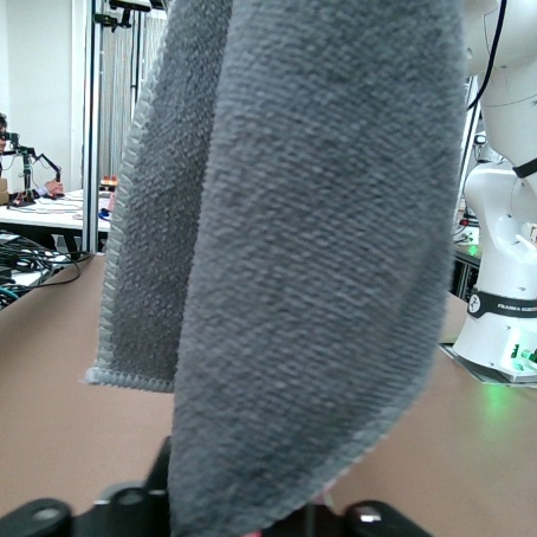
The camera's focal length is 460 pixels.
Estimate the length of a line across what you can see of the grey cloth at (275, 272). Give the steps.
Physical size ≈ 10.3 cm
Edges: (109, 246), (443, 299)
Size in pixels = √((443 − 109)² + (299 − 246)²) = 338 px
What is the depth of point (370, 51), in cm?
9.9
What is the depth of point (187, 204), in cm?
14.6
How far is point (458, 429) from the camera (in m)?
0.649
